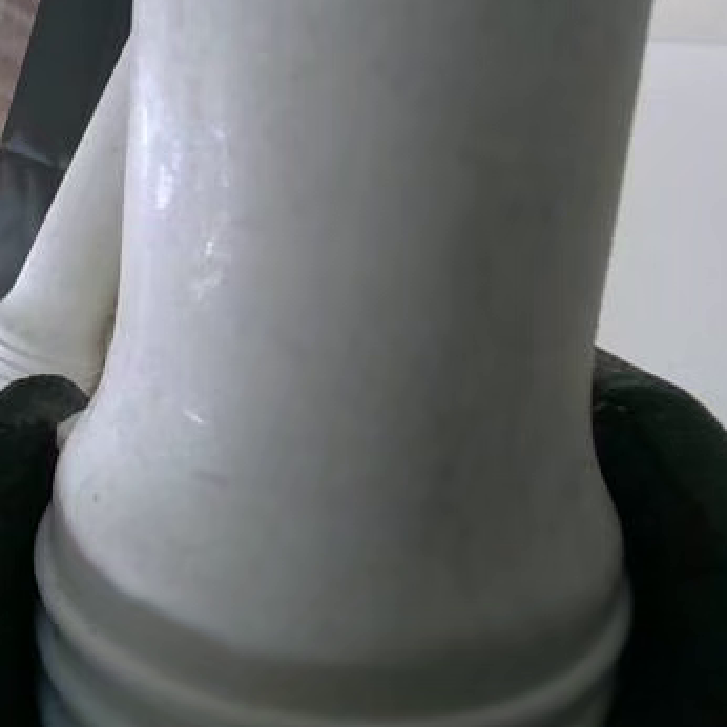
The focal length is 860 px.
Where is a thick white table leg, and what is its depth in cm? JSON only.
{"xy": [326, 555], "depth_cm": 5.6}
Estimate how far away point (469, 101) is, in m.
0.05
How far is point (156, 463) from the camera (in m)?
0.06
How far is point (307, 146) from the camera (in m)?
0.06
